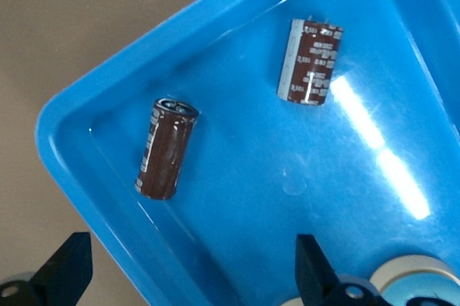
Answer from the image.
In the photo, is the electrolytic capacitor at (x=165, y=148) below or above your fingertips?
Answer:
above
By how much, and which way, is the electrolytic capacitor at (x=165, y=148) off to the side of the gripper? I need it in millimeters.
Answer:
left by 20
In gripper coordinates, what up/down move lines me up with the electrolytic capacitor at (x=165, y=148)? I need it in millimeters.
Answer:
up by 41
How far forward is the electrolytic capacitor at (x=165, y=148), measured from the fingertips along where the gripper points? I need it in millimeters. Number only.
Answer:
54
